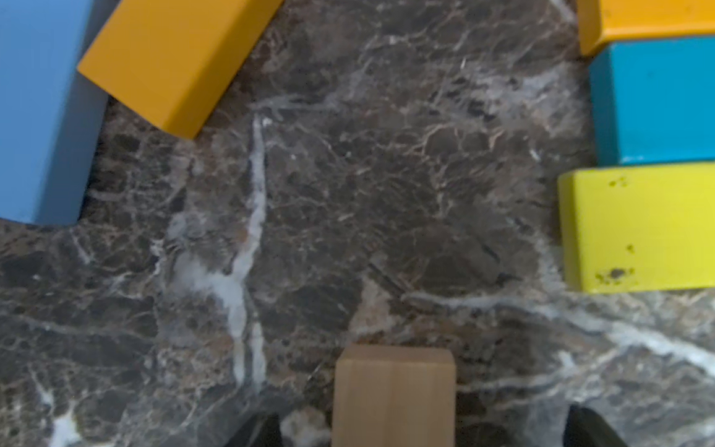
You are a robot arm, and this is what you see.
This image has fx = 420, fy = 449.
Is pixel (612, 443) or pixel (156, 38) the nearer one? pixel (612, 443)
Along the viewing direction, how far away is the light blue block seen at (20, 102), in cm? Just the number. 12.0
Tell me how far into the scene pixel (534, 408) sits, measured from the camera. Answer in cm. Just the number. 11.0
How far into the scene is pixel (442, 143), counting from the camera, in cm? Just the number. 11.5
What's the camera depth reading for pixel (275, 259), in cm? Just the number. 12.3
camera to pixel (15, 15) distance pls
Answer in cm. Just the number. 12.0
